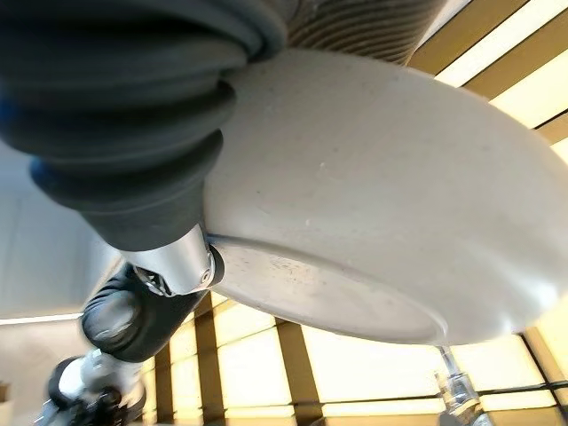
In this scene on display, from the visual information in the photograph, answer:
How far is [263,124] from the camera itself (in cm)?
9.0

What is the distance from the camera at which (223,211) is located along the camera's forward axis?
11.2cm

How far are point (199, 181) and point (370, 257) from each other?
7.6 cm

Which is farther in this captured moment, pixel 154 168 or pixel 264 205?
pixel 264 205

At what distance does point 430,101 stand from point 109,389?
403mm

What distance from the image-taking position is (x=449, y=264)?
0.361 ft

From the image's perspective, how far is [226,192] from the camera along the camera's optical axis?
0.11 metres

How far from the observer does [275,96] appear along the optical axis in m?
0.08

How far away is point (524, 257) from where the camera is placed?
0.323 feet

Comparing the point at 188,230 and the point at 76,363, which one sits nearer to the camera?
the point at 188,230

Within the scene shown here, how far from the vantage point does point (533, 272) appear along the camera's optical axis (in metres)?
0.10

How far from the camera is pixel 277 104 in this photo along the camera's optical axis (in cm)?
8.1

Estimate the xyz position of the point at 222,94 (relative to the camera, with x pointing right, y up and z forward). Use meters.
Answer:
(-0.011, 0.031, 0.066)

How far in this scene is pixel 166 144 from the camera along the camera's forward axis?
0.06 metres

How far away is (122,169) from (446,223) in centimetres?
10.6

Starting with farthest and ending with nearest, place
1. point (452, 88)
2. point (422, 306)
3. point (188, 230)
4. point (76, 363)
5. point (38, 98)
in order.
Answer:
point (76, 363), point (422, 306), point (188, 230), point (452, 88), point (38, 98)

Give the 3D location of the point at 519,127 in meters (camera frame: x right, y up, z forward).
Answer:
(0.067, 0.027, 0.076)

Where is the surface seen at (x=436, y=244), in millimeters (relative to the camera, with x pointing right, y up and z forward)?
(63, -7, 108)

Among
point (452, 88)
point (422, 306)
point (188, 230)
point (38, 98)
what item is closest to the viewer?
point (38, 98)

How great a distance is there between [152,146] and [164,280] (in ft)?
0.26

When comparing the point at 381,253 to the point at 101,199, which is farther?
the point at 381,253

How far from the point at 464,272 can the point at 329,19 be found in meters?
0.10
